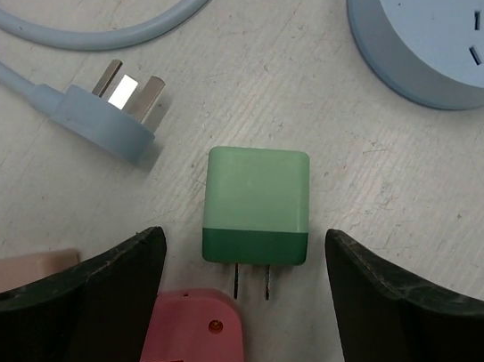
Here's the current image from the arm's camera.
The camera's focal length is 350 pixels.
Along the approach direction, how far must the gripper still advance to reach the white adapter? 2.1 in along the approach axis.
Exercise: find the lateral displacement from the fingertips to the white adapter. Best guess: 3.3 in to the right.
